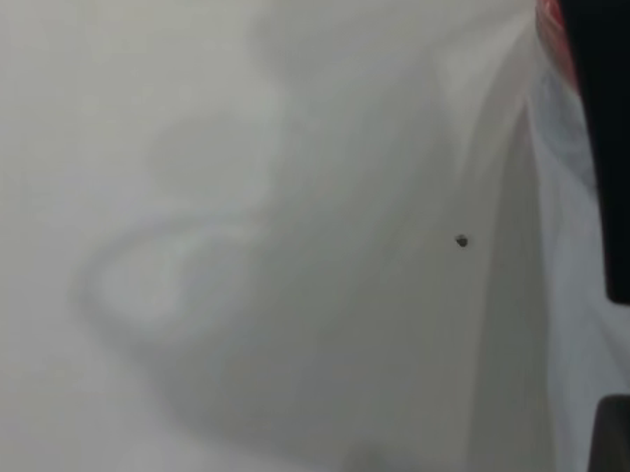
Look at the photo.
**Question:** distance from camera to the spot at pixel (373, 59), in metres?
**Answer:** Around 0.355 metres.

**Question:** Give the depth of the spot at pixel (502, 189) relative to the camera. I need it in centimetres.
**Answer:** The camera is 32.3 centimetres from the spot at pixel (502, 189).

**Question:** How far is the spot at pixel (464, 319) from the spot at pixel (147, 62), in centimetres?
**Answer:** I get 16.7 centimetres.

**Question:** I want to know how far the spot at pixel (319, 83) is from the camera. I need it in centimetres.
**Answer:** Around 34.9 centimetres.

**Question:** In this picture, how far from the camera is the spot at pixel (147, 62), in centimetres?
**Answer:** 35.5 centimetres from the camera.

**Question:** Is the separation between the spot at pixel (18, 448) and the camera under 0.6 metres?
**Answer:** Yes.

